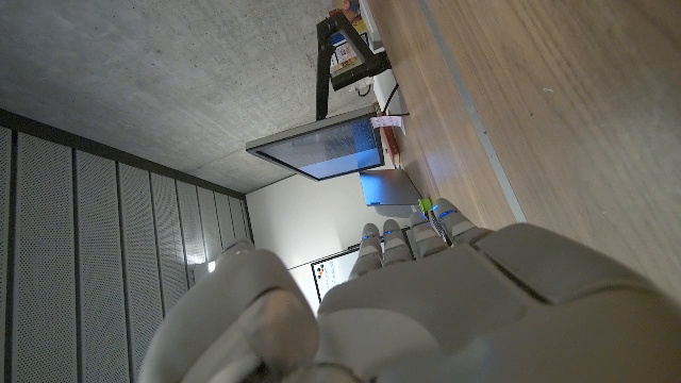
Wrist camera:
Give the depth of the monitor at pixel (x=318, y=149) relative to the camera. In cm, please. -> 74.8
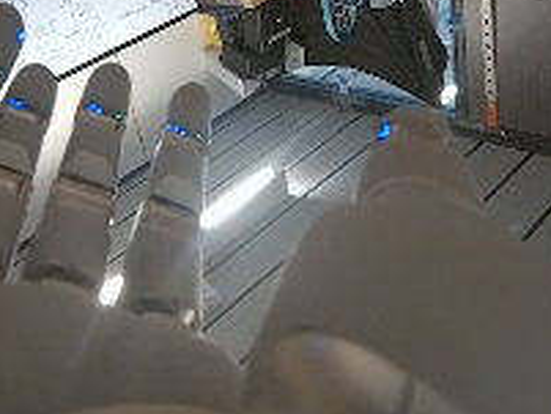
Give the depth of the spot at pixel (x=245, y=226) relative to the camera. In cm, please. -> 253.0
